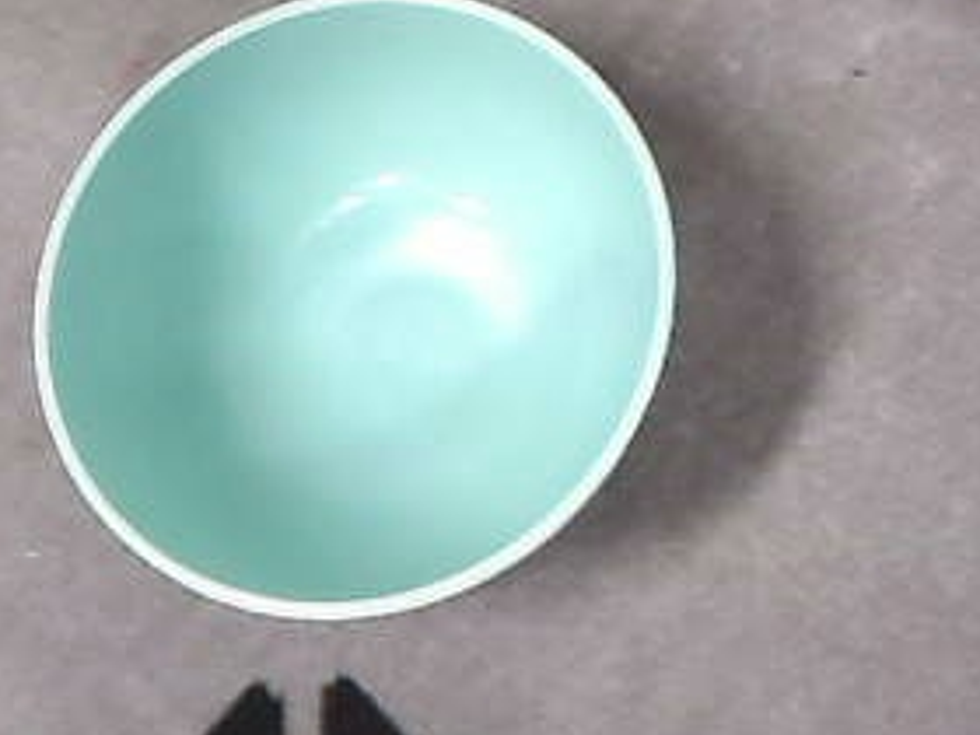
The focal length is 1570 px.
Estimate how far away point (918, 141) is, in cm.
31.8
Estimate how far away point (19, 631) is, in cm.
34.6
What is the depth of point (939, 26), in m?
0.323
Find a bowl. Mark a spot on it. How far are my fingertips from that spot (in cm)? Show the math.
Where the fingertips would meet: pixel (306, 734), depth ≈ 12.3 cm
Bowl: pixel (355, 299), depth ≈ 34.5 cm
Forward = object depth − fingertip depth = 34.5 − 12.3 = 22.2 cm
Right of the fingertips ≈ 1.2 cm
Down from the fingertips ≈ -4.2 cm
Distance = √(forward² + right² + down²) = √(22.2² + 1.2² + (-4.2)²) = 22.6 cm
